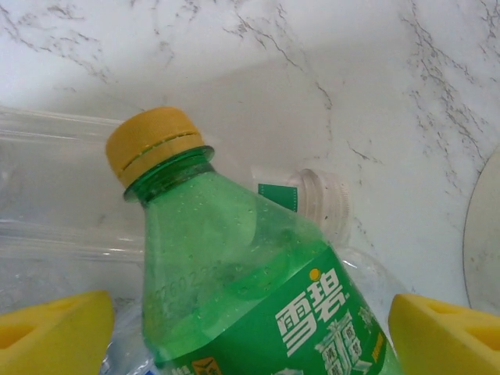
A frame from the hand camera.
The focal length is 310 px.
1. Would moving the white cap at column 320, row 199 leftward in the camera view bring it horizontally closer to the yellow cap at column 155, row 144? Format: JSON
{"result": "yes"}
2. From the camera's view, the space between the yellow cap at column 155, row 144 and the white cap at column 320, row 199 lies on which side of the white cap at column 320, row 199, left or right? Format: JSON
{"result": "left"}
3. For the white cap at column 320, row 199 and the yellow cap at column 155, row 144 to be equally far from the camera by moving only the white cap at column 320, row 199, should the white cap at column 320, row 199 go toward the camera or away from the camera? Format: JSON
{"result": "toward the camera"}
